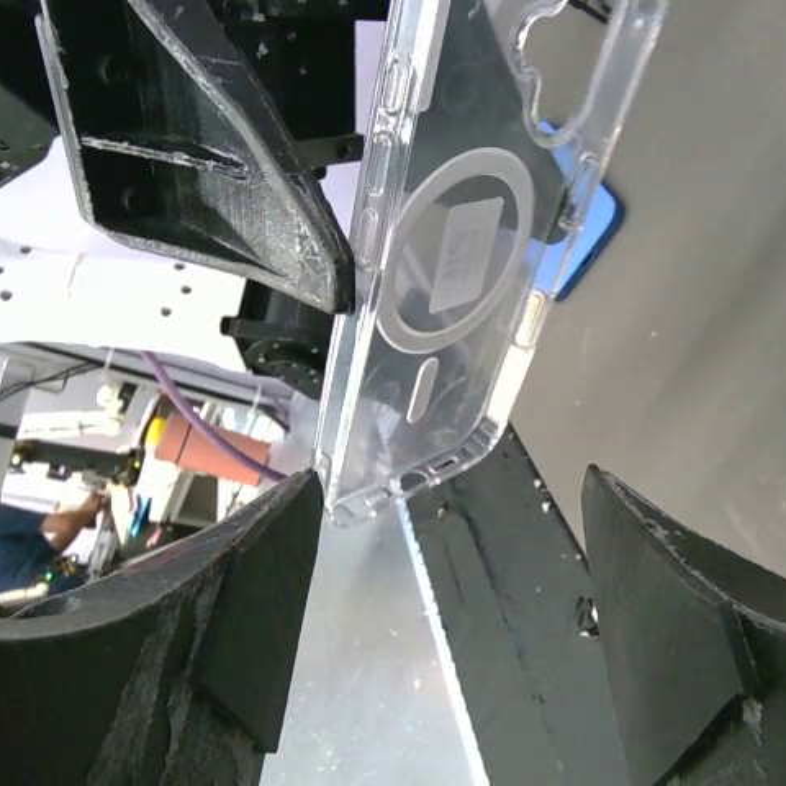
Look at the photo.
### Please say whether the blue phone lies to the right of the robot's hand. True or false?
True.

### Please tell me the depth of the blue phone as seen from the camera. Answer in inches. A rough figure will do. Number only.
14

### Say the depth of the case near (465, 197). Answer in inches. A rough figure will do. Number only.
6

